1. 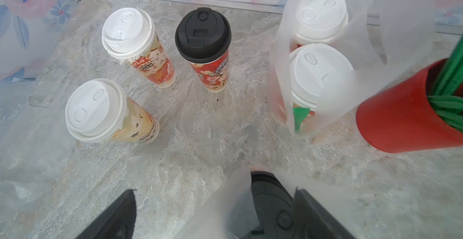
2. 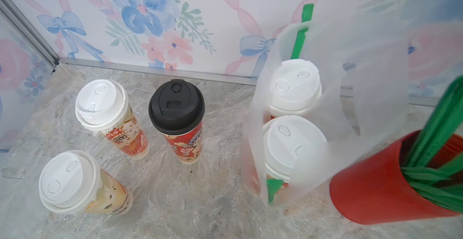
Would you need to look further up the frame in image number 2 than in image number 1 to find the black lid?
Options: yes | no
no
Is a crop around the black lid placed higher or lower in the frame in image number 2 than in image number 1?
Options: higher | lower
lower
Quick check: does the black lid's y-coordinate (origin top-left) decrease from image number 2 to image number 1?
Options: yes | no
yes
